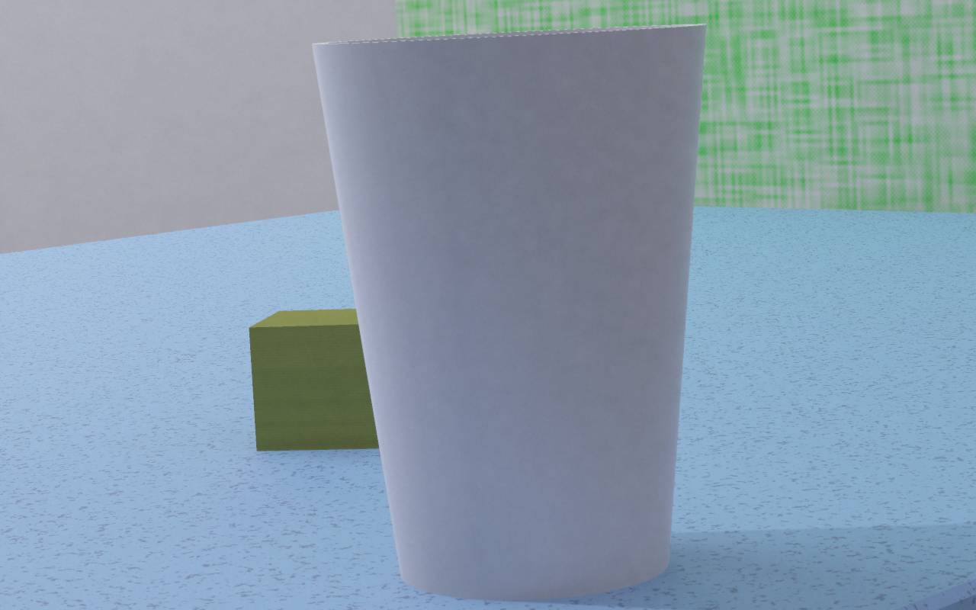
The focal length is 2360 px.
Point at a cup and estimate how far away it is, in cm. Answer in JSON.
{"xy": [521, 293], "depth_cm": 42.0}
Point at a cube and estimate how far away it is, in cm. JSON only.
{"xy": [310, 382], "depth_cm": 59.4}
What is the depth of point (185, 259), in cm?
110.0
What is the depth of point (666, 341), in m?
0.437
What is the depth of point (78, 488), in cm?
56.2
